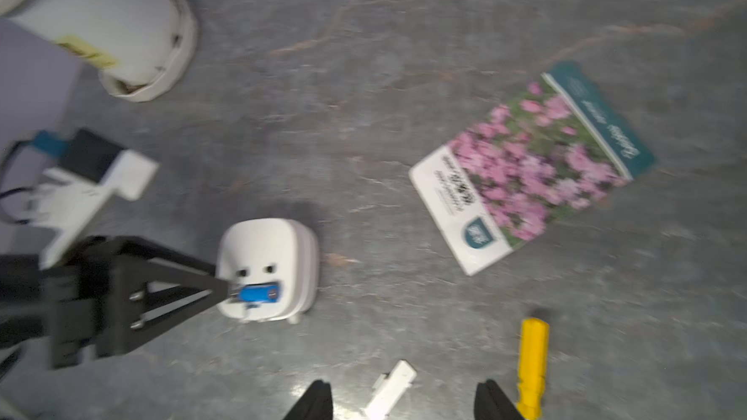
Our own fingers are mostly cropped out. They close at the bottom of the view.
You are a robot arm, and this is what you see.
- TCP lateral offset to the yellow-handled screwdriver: 10.1cm to the right
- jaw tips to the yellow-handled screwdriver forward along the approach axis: 10.4cm
